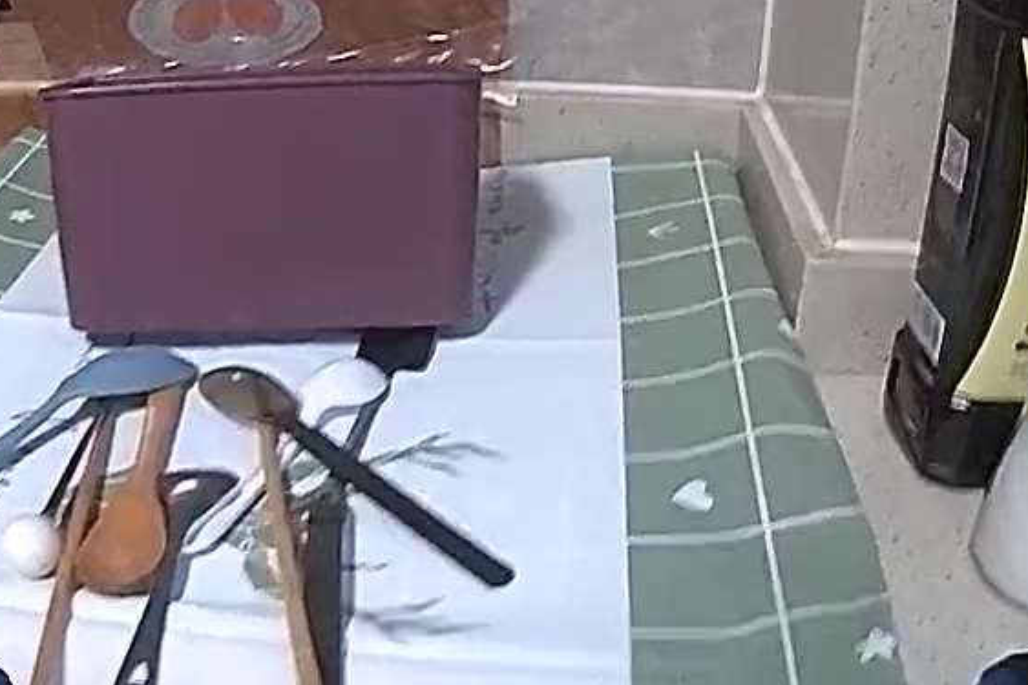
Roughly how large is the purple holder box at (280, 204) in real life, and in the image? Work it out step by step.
True size ~ 17.7 cm
Edge pixels: (58, 211), (478, 198)
Apparent size = sqrt((478 - 58)**2 + (211 - 198)**2) = 420 px
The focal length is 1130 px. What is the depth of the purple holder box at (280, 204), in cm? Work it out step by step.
Depth = focal length * true size / apparent size = 1130 * 17.7 / 420 = 47.6 cm
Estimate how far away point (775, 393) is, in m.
0.427
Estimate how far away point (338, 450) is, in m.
0.414
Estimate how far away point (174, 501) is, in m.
0.390
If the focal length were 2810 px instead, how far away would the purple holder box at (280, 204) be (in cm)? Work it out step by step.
Depth = focal length * true size / apparent size = 2810 * 17.7 / 420 = 118.4 cm
